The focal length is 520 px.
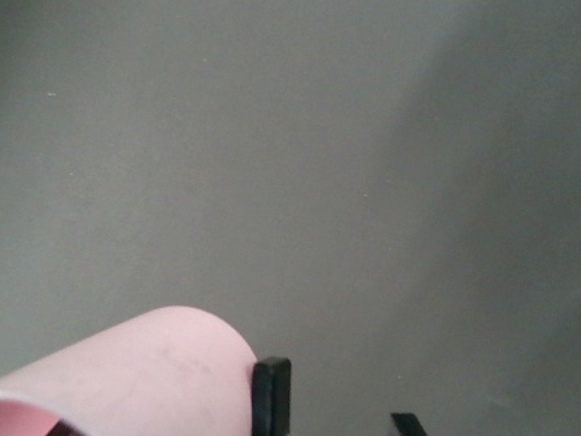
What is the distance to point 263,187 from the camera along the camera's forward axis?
537 mm

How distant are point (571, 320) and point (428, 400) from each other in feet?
0.584

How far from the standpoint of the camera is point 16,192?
0.538m

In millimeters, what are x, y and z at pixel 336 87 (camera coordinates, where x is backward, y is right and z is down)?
(-510, 44, -125)

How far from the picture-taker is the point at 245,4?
0.490 metres

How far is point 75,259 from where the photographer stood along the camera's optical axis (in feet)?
1.829

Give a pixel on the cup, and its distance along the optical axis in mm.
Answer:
[143, 382], 134 mm

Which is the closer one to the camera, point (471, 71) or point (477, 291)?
point (471, 71)

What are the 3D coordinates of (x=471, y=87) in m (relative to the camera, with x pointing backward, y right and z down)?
(-0.508, 0.172, -0.124)

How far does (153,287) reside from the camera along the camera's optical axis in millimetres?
566

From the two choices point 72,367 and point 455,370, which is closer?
point 72,367

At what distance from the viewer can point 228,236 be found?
0.550 meters

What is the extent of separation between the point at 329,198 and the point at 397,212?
0.072 meters

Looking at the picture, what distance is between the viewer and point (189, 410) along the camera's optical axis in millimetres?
138

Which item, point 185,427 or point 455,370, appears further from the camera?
point 455,370

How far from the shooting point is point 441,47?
49.9 centimetres

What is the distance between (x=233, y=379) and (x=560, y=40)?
0.473 metres

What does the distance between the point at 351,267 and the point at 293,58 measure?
22.2cm
